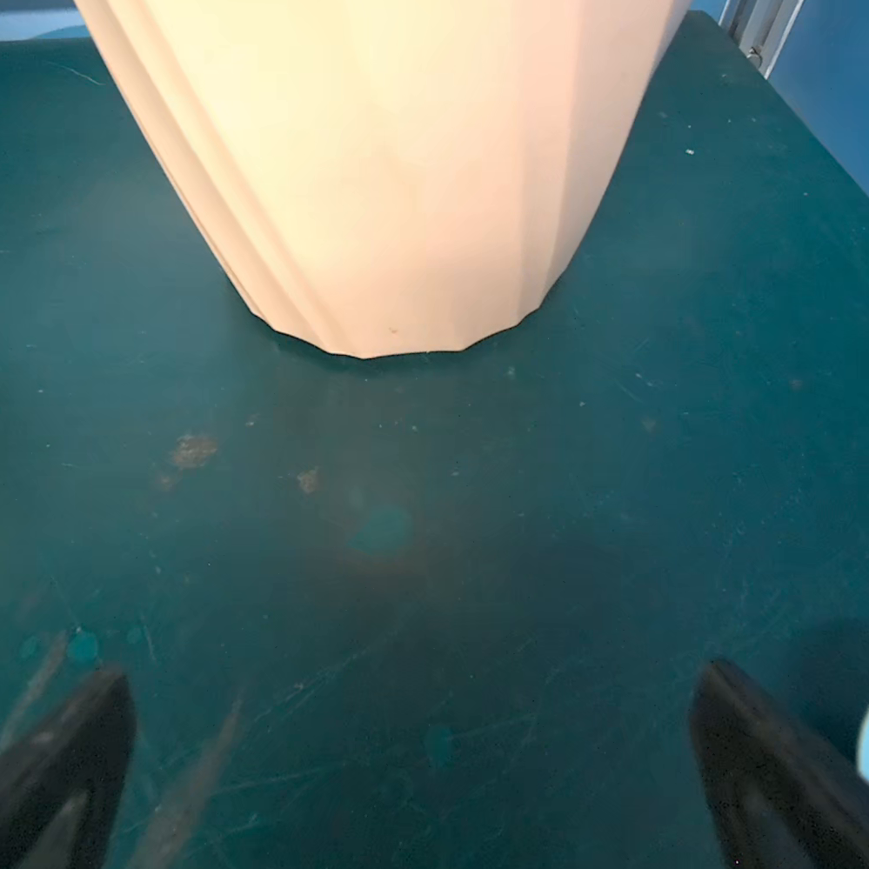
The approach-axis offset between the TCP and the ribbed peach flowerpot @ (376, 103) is 8.1 centimetres.
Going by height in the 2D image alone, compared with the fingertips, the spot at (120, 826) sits lower.
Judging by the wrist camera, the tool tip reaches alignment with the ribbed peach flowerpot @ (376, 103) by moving up.
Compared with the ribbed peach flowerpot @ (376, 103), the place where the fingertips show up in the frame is lower.
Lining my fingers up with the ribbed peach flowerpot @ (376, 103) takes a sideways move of 0.6 centimetres left.
